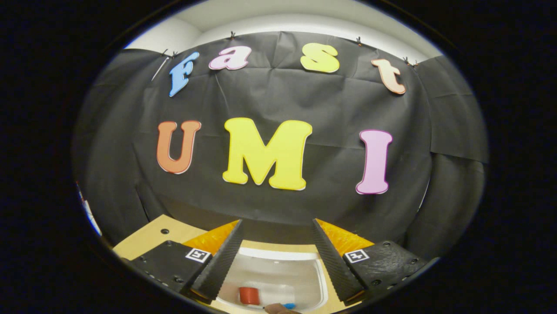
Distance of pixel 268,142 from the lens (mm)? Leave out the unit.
520
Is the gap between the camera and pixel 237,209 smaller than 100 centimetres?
yep
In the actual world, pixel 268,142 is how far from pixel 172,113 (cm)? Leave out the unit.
56.9
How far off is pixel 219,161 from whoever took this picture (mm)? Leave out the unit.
543
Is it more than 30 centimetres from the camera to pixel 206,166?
yep
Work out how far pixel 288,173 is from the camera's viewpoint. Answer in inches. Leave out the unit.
20.8
